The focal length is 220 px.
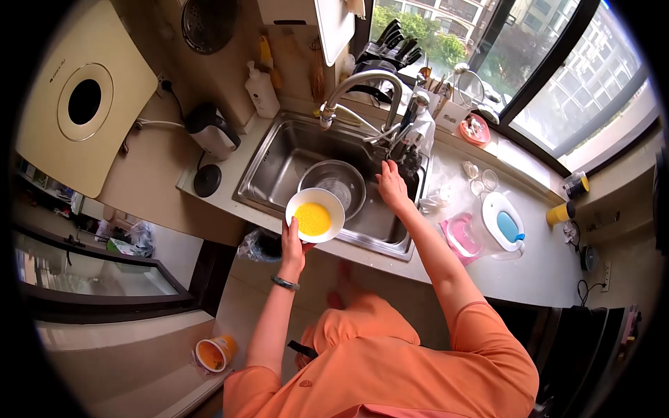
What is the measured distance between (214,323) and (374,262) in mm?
1413

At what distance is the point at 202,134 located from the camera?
0.628m

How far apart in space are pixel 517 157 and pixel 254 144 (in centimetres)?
116.0

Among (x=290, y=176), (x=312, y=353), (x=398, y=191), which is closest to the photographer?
(x=312, y=353)

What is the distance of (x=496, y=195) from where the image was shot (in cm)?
47.8

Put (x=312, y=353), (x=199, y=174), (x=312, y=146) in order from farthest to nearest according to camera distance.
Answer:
(x=312, y=146) > (x=199, y=174) > (x=312, y=353)

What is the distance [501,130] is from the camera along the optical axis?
0.705m

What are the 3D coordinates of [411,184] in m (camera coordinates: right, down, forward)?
(0.292, -0.091, 0.783)

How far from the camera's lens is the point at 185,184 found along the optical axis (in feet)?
2.483

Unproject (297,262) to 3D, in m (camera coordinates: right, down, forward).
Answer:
(-0.079, 0.113, 0.444)

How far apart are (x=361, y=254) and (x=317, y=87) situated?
1.976ft

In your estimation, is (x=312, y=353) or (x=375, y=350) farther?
(x=312, y=353)

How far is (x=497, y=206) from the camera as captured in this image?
47.0cm

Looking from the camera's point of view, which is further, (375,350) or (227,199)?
(227,199)

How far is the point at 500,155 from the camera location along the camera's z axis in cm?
68.9

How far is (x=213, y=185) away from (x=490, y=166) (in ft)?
3.856

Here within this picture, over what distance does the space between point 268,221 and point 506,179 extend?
1063 mm

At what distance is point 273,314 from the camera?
1.276 feet

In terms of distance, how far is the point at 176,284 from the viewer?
4.358 feet

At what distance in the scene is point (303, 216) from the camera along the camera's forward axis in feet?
1.755

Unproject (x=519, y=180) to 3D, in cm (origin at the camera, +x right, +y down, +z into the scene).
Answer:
(86.3, -12.4, 73.0)

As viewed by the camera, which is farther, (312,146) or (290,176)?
(312,146)

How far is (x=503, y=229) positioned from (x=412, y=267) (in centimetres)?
33.1
